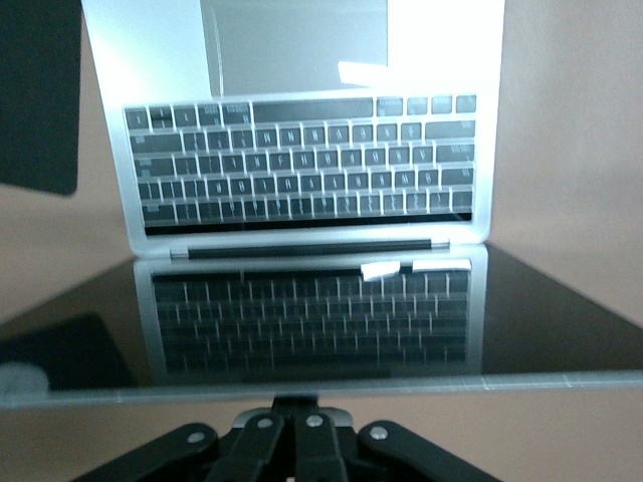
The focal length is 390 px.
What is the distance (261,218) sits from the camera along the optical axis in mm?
321

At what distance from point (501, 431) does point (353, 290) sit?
26.2cm

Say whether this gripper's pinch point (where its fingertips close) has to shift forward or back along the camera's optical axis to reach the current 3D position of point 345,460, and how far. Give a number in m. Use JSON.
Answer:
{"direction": "back", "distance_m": 0.063}

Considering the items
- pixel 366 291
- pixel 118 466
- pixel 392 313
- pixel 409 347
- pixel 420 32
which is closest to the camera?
pixel 118 466

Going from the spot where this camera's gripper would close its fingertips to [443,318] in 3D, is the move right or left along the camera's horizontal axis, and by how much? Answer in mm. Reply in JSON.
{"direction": "right", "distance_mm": 69}

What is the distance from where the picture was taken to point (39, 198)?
32.3 centimetres

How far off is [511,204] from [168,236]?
28.9 cm

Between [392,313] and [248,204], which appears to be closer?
[392,313]

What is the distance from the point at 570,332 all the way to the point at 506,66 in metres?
0.220

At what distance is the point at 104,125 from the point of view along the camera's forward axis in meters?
0.307

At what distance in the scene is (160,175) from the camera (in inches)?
12.27

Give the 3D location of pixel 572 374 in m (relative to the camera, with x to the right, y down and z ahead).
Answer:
(0.086, 0.045, 0.135)

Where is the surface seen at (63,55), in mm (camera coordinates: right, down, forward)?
(-198, -144, 293)

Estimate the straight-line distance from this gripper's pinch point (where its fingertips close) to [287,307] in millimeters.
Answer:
63

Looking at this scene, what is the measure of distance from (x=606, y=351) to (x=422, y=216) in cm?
18.8

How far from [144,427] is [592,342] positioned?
392 mm

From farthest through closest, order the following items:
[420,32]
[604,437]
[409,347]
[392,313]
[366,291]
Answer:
1. [604,437]
2. [420,32]
3. [366,291]
4. [392,313]
5. [409,347]

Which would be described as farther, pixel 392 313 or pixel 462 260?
pixel 462 260

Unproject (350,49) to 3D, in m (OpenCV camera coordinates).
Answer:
(0.019, -0.146, 0.288)

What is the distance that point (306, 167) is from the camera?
1.018ft

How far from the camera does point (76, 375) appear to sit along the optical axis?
0.157 meters

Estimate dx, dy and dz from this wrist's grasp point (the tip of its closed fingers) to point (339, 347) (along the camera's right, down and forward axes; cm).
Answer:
(1.7, -1.7, 0.5)

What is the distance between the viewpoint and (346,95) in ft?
0.972

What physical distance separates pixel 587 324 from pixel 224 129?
266mm

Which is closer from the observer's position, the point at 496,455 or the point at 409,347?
the point at 409,347

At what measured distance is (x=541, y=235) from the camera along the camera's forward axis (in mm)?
331

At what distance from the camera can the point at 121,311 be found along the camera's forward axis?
0.224 metres
